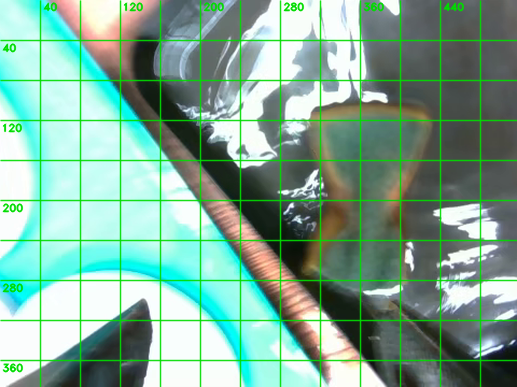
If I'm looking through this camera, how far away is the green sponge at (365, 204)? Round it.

The green sponge at (365, 204) lies at roughly 0.20 m from the camera.

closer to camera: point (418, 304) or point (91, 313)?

Of point (418, 304) and point (91, 313), nearest the camera position is point (418, 304).

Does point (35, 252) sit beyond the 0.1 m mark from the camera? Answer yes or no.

yes

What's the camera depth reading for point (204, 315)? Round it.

The camera is separated from point (204, 315) by 0.25 m.

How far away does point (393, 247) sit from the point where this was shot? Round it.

Point (393, 247) appears at a camera distance of 0.20 m.

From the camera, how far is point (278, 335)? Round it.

Looking through the camera, point (278, 335) is about 0.24 m away.

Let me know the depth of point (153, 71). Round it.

The estimated depth of point (153, 71) from the camera is 0.21 m.

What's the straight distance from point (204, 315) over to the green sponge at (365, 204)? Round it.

The direct distance between point (204, 315) and the green sponge at (365, 204) works out to 0.14 m.

